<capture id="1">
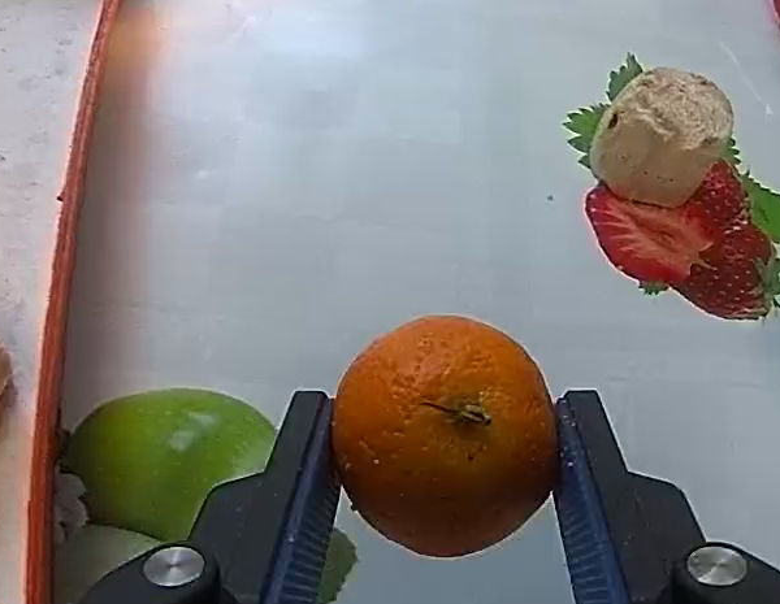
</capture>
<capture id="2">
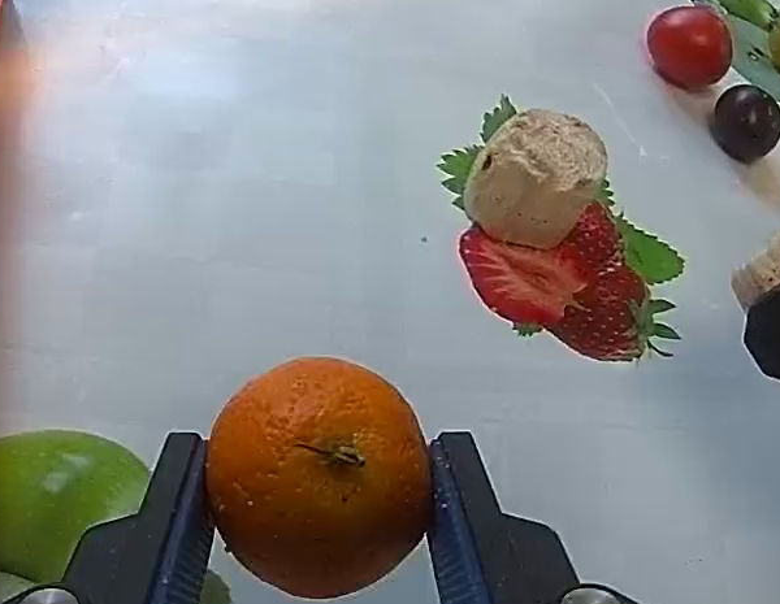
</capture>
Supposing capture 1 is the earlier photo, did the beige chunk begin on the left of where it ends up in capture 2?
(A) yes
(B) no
B
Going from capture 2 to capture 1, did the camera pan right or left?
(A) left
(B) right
A
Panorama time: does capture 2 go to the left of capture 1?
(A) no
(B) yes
A
